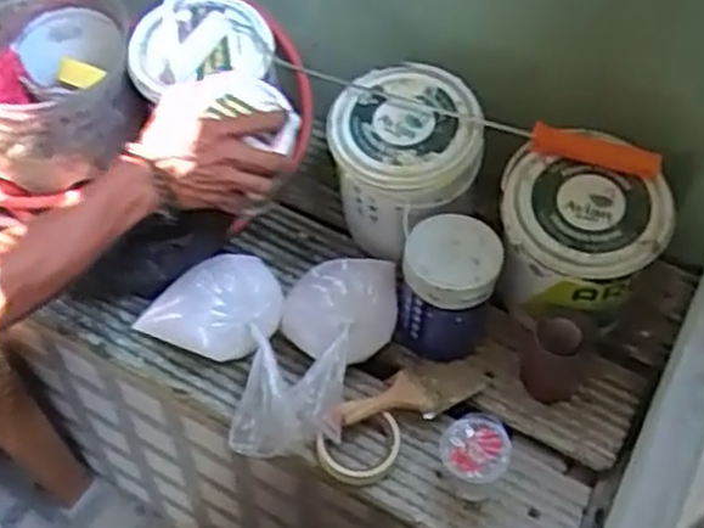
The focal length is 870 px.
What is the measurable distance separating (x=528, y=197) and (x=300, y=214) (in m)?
0.34

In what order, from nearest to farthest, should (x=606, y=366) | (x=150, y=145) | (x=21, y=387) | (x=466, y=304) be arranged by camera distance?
(x=150, y=145) < (x=466, y=304) < (x=606, y=366) < (x=21, y=387)

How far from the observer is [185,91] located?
34.24 inches

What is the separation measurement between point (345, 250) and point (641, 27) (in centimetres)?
46.3

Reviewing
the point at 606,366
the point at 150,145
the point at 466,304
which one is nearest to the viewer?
the point at 150,145

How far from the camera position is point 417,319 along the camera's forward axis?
3.271 feet

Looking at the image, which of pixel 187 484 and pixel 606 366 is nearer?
pixel 606 366

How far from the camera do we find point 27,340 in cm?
114.6

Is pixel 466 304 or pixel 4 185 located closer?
pixel 466 304

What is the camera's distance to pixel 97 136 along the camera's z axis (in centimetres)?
108.1

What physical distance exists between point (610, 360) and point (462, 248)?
0.856 feet

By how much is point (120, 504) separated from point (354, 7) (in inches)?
35.84

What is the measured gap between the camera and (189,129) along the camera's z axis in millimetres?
815

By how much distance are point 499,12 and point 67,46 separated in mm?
563

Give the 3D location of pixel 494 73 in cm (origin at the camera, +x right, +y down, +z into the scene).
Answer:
(20.1, -26.9, 122.6)

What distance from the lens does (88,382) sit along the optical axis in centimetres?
115.6

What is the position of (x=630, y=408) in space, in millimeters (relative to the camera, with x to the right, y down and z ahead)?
(327, 169, 1020)

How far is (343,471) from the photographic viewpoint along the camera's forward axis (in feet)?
3.17

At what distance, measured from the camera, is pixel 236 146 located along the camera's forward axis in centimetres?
81.0

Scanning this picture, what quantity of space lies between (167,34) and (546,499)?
701 mm

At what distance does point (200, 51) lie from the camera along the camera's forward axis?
1.06 meters

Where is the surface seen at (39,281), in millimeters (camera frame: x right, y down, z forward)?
(-260, 15, 718)

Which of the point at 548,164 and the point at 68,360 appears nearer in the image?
the point at 548,164
